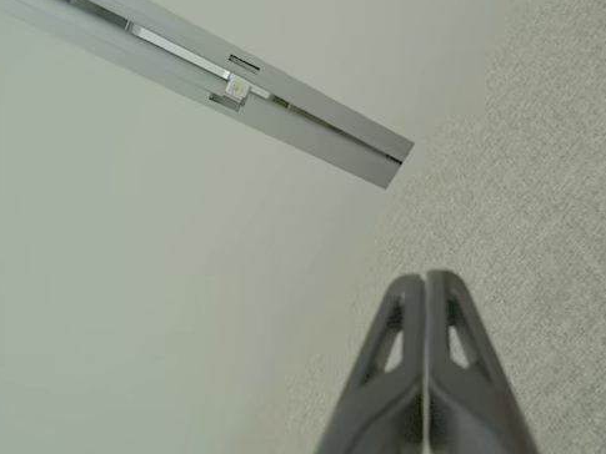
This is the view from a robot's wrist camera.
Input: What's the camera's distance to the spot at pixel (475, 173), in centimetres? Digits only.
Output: 32.2
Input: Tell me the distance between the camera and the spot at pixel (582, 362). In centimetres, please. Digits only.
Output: 19.8
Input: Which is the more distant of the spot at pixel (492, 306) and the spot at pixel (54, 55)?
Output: spot at pixel (54, 55)
